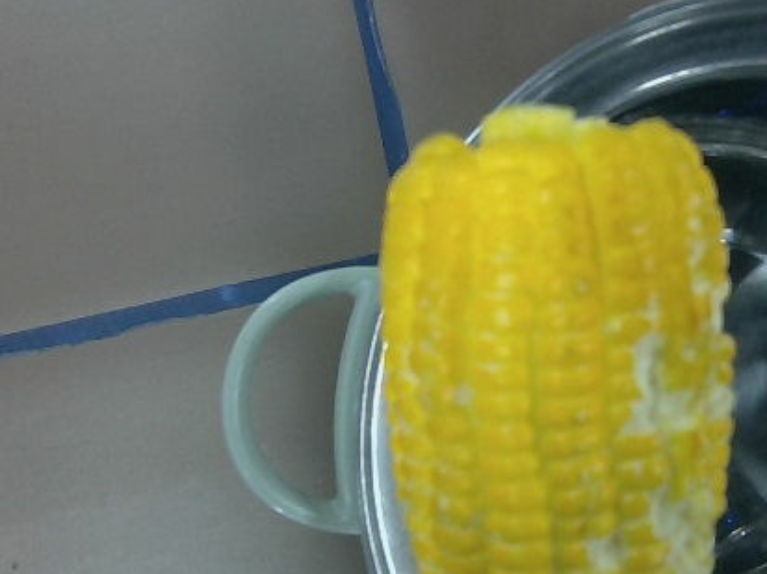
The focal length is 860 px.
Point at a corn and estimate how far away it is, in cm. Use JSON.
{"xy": [559, 348], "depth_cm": 10.3}
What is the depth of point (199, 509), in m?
0.355
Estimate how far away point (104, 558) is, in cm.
35.2
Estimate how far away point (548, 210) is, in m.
0.104
